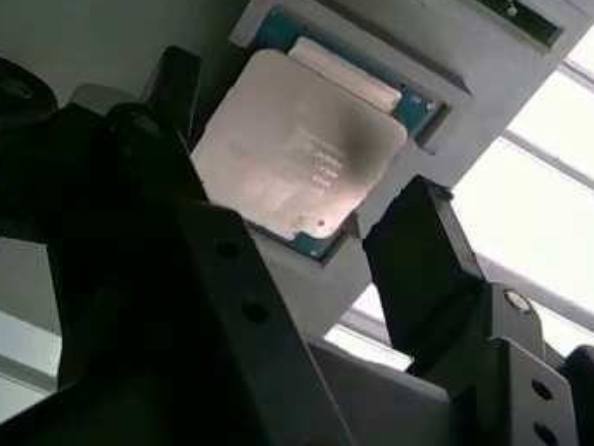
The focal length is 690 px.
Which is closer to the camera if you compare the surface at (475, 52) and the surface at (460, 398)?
surface at (460, 398)
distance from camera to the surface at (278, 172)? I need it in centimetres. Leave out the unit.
16.8
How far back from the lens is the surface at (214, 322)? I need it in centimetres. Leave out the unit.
7.3
